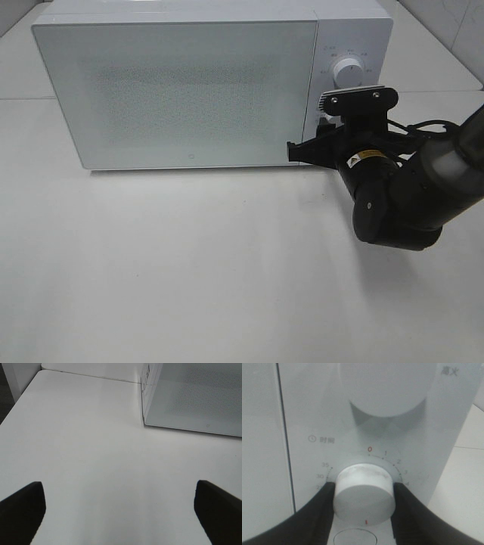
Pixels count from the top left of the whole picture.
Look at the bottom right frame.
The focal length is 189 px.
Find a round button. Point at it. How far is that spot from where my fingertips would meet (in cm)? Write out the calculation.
Where the fingertips would meet: at (363, 496), depth ≈ 12.0 cm
Round button: at (355, 539), depth ≈ 15.3 cm
Ahead = object depth - fingertip depth = 15.3 - 12.0 = 3.3 cm
Right of the fingertips ≈ -0.6 cm
Down from the fingertips ≈ 4.3 cm
Straight-line distance = √(ahead² + right² + down²) = √(3.3² + (-0.6)² + 4.3²) = 5.5 cm
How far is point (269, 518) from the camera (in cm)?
13.7
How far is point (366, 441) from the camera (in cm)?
10.3
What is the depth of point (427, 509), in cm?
8.2
